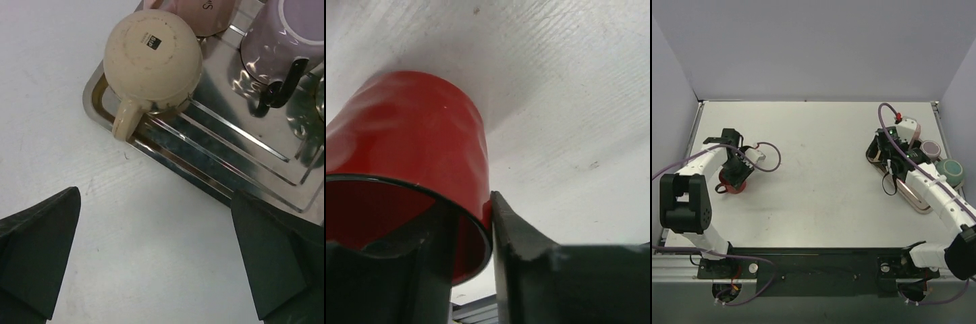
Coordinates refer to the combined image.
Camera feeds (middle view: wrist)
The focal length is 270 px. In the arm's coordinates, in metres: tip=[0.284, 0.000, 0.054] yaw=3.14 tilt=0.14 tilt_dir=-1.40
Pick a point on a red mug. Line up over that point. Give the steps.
Red mug: at (410, 136)
Going straight down, the gripper lands at: (473, 195)
Offset right in the picture ≈ -0.020 m
Offset up in the picture ≈ 0.058 m
Picture right, in the arm's axes = (cos(yaw), sin(yaw)) = (cos(3.14), sin(3.14)) = (-1.000, 0.002)
Picture up, in the arm's axes = (-sin(yaw), cos(yaw)) = (-0.002, -1.000)
Move = offset right · picture right + offset up · picture up = -0.020 · (-1.000, 0.002) + 0.058 · (-0.002, -1.000) = (0.020, -0.058) m
New position = tip + move = (0.284, 0.000) + (0.020, -0.058) = (0.304, -0.058) m
Distance to move = √(0.020² + (-0.058)²) = 0.061 m
Lined up already (within 0.02 m)? 0.061 ≥ 0.02, so no
